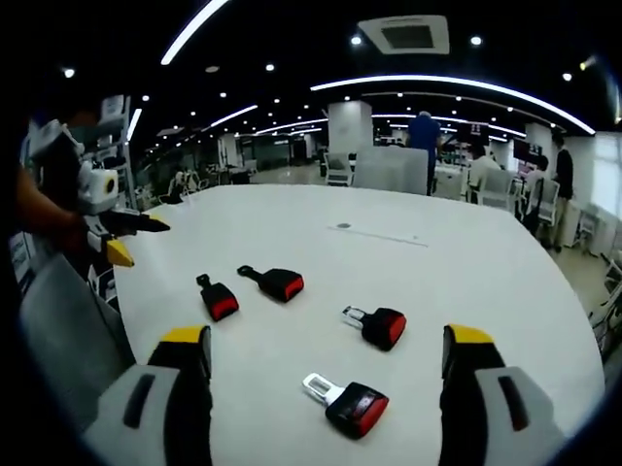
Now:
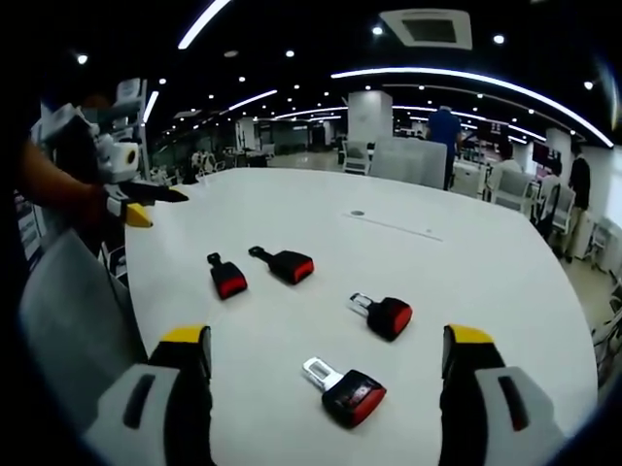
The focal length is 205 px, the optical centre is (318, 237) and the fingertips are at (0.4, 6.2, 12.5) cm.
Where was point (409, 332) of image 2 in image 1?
[404, 341]
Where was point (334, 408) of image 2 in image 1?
[339, 421]
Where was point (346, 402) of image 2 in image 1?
[350, 415]
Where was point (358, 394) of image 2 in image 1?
[361, 406]
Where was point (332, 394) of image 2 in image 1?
[335, 408]
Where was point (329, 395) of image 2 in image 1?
[333, 409]
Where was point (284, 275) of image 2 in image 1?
[274, 293]
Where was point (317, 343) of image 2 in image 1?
[313, 359]
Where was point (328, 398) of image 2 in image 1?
[332, 412]
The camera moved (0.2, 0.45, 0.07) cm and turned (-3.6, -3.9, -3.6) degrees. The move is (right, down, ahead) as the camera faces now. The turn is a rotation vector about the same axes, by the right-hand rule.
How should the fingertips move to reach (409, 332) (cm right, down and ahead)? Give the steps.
Match in image 1: (404, 341)
Lens distortion: too large to triangulate
Estimated depth ≈ 22.7 cm
Right of the camera ≈ 11.9 cm
Down from the camera ≈ 12.3 cm
Offset = (right, down, depth) − fingertips = (11.9, 12.3, 22.7) − (0.4, 6.2, 12.5) = (11.5, 6.1, 10.2) cm
Between the fingers? no
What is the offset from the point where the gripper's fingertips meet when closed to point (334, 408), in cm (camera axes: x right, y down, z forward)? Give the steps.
Match in image 1: (339, 421)
Lens distortion: too large to triangulate
Estimated depth ≈ 13.4 cm
Right of the camera ≈ 1.5 cm
Down from the camera ≈ 15.1 cm
Offset = (right, down, depth) − fingertips = (1.5, 15.1, 13.4) − (0.4, 6.2, 12.5) = (1.1, 8.9, 0.9) cm
Between the fingers? no
